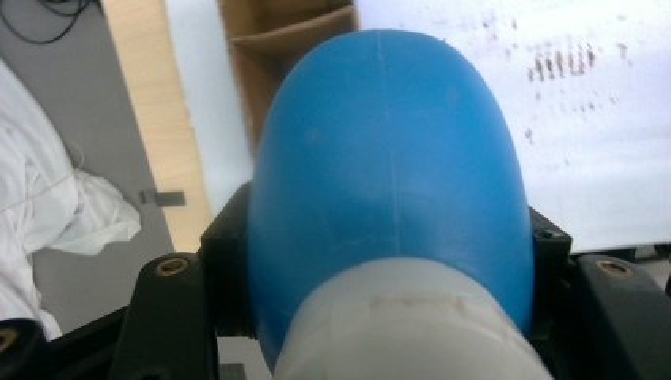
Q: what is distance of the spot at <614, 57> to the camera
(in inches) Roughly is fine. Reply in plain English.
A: Its depth is about 15 inches.
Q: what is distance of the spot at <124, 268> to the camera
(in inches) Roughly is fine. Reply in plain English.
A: Its depth is about 49 inches.
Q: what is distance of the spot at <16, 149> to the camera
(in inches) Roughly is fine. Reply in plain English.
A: Its depth is about 44 inches.
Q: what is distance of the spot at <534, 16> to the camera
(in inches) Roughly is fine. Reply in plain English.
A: Its depth is about 15 inches.
